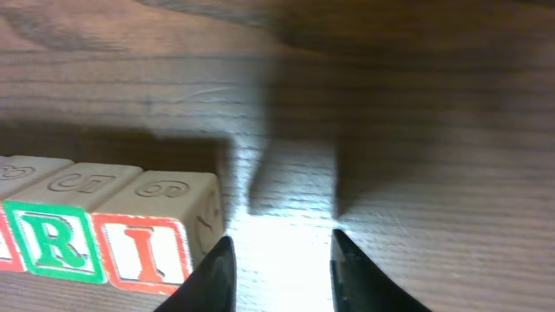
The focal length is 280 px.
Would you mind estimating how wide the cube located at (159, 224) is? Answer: Approx. 4.0 cm.
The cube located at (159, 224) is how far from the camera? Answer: Approx. 8.0 cm.
